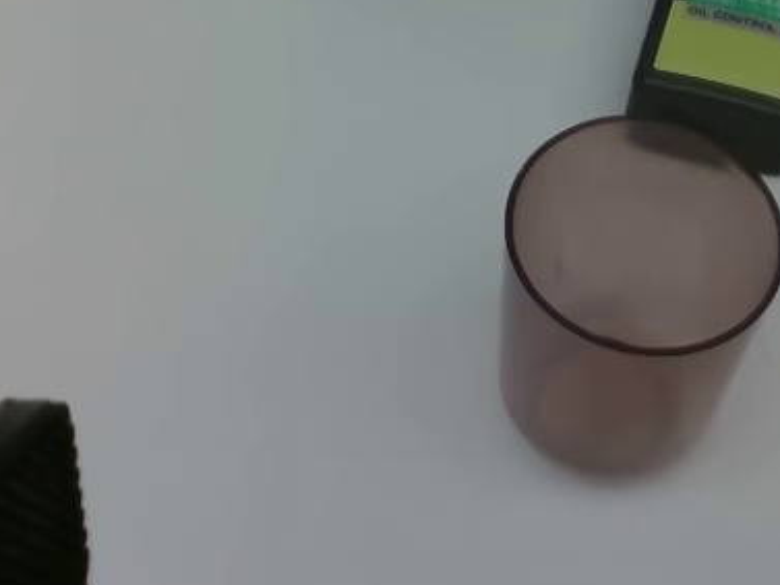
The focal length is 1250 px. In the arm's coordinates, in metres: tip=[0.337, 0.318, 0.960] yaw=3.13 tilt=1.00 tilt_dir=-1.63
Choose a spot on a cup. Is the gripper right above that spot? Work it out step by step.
Cup: pixel (644, 306)
Spot straight below the gripper: below the picture
Error right in the picture: about 0.069 m
Error up in the picture: about 0.126 m
Picture right, in the arm's axes = (cos(yaw), sin(yaw)) = (cos(3.13), sin(3.13)) = (-1.000, 0.012)
Picture up, in the arm's axes = (-sin(yaw), cos(yaw)) = (-0.012, -1.000)
Move = error right * picture right + error up * picture up = 0.069 * (-1.000, 0.012) + 0.126 * (-0.012, -1.000) = (-0.071, -0.125) m
Goal = tip + move = (0.337, 0.318) + (-0.071, -0.125) = (0.266, 0.193) m
Length of the move = sqrt((-0.071)^2 + (-0.125)^2) = 0.144 m
Lined up (within 0.02 m)? 0.144 >= 0.02, so no
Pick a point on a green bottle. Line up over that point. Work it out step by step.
Green bottle: pixel (741, 15)
Spot straight below the gripper: below the picture
Error right in the picture: about 0.110 m
Error up in the picture: about 0.231 m
Picture right, in the arm's axes = (cos(yaw), sin(yaw)) = (cos(3.13), sin(3.13)) = (-1.000, 0.012)
Picture up, in the arm's axes = (-sin(yaw), cos(yaw)) = (-0.012, -1.000)
Move = error right * picture right + error up * picture up = 0.110 * (-1.000, 0.012) + 0.231 * (-0.012, -1.000) = (-0.113, -0.230) m
Goal = tip + move = (0.337, 0.318) + (-0.113, -0.230) = (0.224, 0.088) m
Length of the move = sqrt((-0.113)^2 + (-0.230)^2) = 0.256 m
Lined up already (within 0.02 m)? 0.256 >= 0.02, so no
